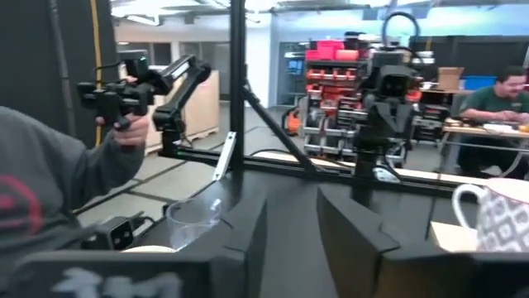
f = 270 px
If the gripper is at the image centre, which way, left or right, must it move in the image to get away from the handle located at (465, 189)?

left

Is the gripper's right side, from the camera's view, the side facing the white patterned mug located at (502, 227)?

yes

